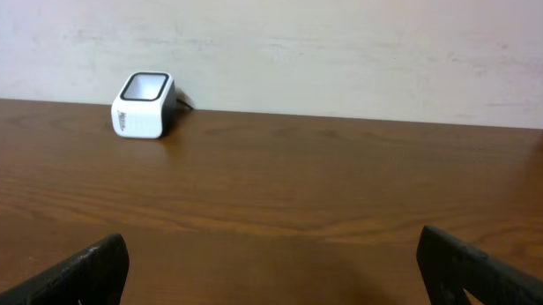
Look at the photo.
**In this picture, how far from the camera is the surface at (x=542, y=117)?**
Approx. 57.2 cm

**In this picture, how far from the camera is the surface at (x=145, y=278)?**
Approx. 26.6 cm

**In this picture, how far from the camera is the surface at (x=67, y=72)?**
Approx. 59.2 cm

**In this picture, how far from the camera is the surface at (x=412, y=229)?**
Approx. 33.0 cm

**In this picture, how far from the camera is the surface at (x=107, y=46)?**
Approx. 55.9 cm

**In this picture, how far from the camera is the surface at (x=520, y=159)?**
Approx. 47.8 cm

